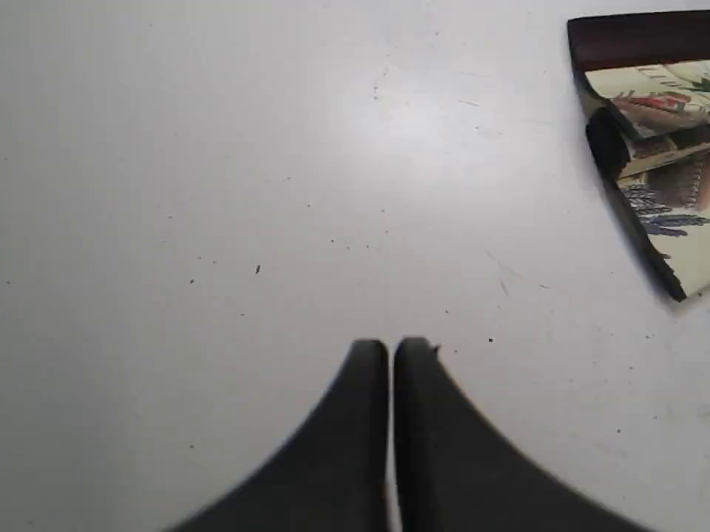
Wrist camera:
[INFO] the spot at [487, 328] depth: 0.282m
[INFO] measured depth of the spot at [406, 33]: 0.312m
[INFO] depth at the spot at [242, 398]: 0.277m
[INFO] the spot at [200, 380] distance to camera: 0.279m
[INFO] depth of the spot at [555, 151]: 0.299m
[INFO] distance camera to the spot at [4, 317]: 0.285m
